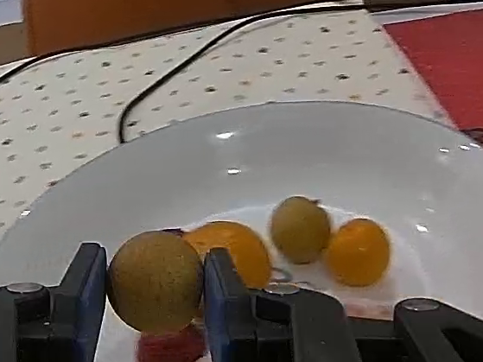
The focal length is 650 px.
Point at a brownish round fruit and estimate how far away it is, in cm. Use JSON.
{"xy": [157, 269], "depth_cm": 12.2}
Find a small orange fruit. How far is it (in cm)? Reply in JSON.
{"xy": [359, 250], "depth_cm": 22.8}
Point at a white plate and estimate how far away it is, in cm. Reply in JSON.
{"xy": [465, 231], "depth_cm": 22.3}
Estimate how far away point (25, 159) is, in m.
0.407
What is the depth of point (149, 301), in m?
0.120
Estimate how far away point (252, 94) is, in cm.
42.1
